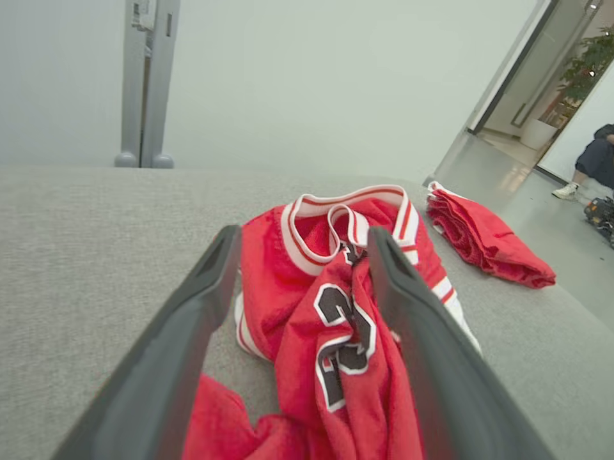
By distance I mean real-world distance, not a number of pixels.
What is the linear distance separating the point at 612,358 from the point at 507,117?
488.6cm

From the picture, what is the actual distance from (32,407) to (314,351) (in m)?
0.14

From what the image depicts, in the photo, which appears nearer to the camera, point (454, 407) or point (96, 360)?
point (454, 407)

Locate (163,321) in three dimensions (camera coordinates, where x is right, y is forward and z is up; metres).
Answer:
(-0.033, 0.070, -0.021)

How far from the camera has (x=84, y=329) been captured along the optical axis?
18.1 cm

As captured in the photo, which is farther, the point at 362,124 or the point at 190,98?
the point at 362,124

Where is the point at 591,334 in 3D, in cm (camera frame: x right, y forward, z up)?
(38.9, 42.6, -14.3)

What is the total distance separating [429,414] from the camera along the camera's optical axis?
63 mm

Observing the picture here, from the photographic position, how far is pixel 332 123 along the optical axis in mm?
812

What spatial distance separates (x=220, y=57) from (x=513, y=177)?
3.43 m

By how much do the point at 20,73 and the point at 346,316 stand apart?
2.008 feet

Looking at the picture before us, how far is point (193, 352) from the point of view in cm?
7.0

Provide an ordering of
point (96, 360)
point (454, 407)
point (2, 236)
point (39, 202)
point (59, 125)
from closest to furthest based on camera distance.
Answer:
point (454, 407) → point (96, 360) → point (2, 236) → point (39, 202) → point (59, 125)

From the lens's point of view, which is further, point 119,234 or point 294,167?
point 294,167

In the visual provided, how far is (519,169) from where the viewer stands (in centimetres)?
351.1

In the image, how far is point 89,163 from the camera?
577 mm

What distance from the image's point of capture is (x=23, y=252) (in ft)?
0.67

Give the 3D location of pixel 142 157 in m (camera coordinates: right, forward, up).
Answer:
(-0.342, 0.626, 0.152)

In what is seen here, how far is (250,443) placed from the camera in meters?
0.15

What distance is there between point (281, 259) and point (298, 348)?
0.06 m

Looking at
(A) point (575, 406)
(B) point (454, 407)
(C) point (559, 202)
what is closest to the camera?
(B) point (454, 407)

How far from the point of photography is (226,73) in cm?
60.1

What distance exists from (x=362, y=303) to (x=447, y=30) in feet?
2.98
